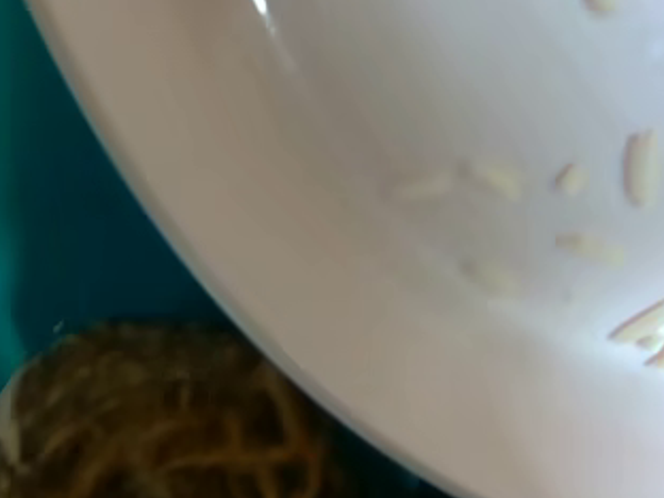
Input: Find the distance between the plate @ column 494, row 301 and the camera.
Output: 8 centimeters.
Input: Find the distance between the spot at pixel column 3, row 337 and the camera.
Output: 8 centimeters.
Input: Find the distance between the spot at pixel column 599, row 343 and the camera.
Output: 9 centimeters.
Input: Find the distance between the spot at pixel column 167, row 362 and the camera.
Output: 7 centimeters.
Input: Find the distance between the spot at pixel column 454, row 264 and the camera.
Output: 8 centimeters.
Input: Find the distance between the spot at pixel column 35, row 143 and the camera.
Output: 7 centimeters.
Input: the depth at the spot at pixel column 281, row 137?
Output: 7 centimeters.
